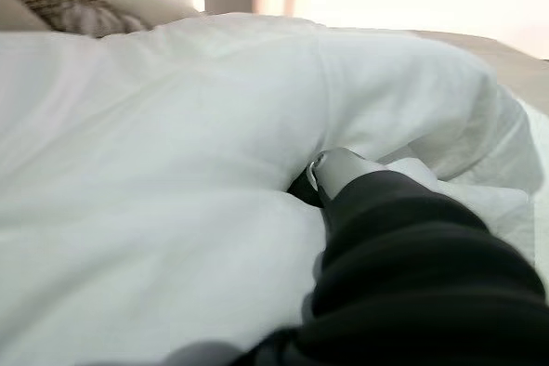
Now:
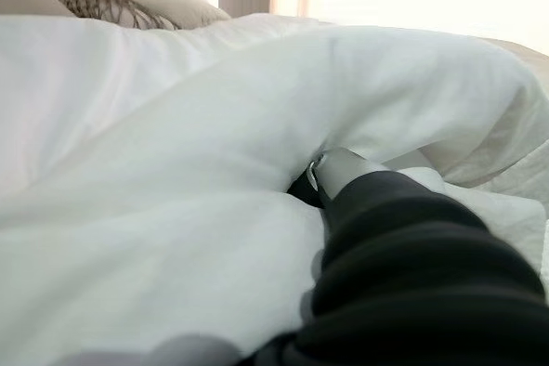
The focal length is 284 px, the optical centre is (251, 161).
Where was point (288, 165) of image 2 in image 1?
moved
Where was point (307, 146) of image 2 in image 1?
moved
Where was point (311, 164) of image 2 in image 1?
moved
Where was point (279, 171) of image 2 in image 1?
moved
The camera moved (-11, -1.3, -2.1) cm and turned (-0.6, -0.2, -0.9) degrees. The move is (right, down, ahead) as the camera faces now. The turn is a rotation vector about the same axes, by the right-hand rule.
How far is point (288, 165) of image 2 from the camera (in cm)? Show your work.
Match in image 1: it moved, so can't triangulate
Depth ≈ 9.8 cm
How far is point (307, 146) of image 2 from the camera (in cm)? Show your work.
Match in image 1: it moved, so can't triangulate
Depth ≈ 10.1 cm
